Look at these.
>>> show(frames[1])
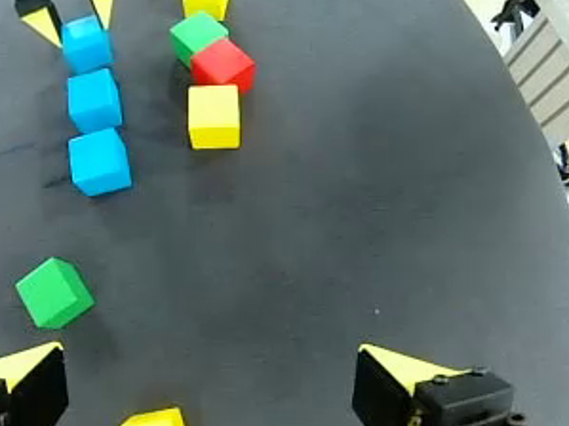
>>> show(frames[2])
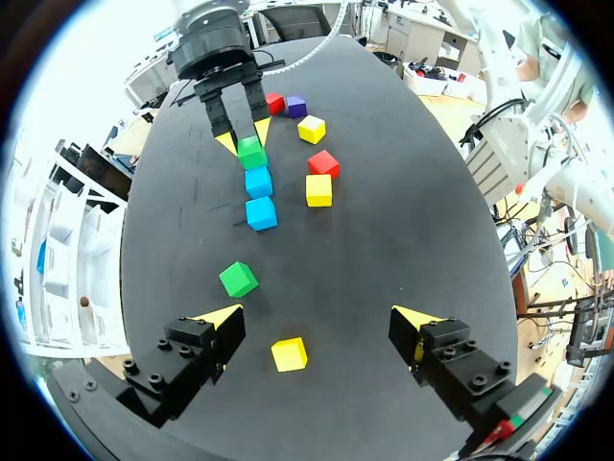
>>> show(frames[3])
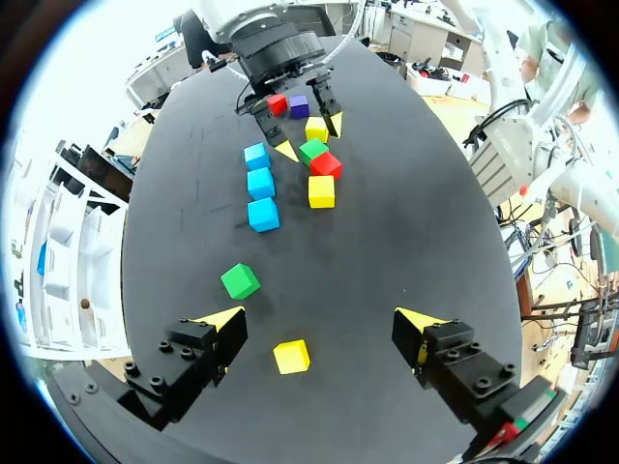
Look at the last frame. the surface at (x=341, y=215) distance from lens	26 cm.
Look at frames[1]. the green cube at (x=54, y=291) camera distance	19 cm.
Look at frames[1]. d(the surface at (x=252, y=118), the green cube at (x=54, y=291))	17 cm.
